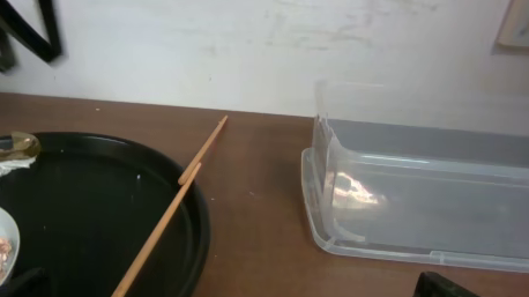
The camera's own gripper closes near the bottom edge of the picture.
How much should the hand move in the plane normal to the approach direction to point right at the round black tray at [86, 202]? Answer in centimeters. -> 16 to the left and 14 down
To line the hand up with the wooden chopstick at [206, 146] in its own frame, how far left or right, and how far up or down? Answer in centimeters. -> 4 to the left and 13 down
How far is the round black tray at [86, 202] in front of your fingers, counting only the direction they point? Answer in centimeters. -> 26
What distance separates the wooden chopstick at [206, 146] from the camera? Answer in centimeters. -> 51
